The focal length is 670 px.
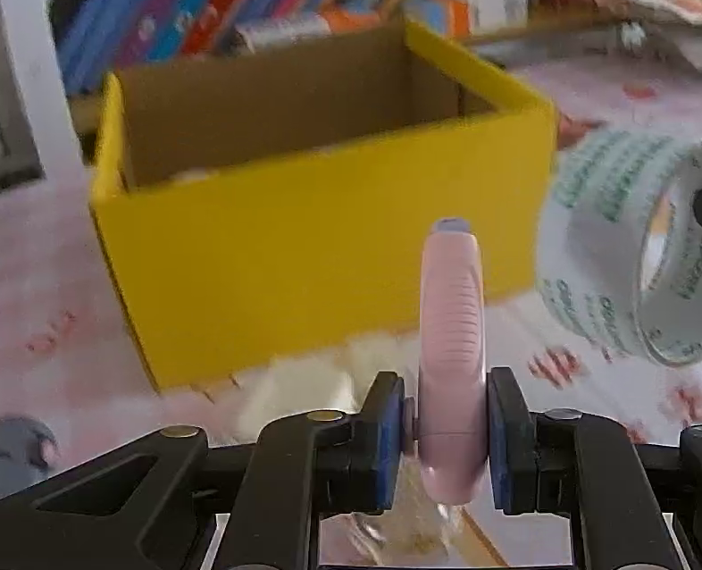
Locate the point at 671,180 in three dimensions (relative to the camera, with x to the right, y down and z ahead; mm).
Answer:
(96, -31, 183)

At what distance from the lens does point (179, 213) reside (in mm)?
297

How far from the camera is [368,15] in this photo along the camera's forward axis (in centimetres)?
66.6

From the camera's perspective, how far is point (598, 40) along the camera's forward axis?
77.1 cm

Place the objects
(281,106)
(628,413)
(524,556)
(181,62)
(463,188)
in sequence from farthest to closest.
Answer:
1. (281,106)
2. (181,62)
3. (463,188)
4. (628,413)
5. (524,556)

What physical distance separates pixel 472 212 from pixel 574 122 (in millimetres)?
303

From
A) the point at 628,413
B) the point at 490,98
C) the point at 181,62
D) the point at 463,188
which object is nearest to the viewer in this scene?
the point at 628,413

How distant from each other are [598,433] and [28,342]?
1.289 ft

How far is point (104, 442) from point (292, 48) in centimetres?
31.1

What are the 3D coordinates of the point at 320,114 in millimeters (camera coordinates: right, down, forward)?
(-26, -133, 514)

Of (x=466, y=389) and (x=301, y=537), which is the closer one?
(x=301, y=537)

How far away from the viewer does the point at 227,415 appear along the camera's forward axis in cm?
33.8

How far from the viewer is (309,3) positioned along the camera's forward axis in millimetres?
686

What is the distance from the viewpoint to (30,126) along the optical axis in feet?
1.847

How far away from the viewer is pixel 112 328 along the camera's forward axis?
1.325 ft

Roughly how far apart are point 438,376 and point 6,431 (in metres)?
0.234

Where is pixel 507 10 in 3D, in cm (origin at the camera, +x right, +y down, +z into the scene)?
(17.9, -32.2, 72.1)

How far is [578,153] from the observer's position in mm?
214

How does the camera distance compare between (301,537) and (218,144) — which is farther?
(218,144)

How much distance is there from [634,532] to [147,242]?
270 millimetres

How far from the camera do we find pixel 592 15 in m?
0.761

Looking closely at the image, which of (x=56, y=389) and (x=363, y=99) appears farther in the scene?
(x=363, y=99)

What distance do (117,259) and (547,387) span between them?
222mm
